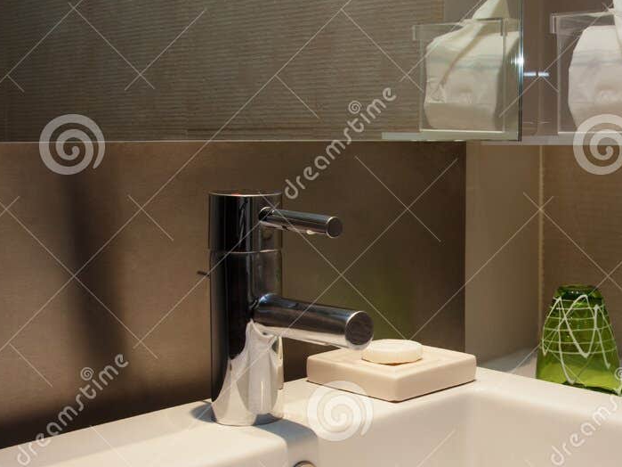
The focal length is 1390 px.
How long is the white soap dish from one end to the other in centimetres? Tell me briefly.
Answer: Looks like 13.2 cm.
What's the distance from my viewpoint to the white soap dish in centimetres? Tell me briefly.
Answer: 105.5 cm from the camera.
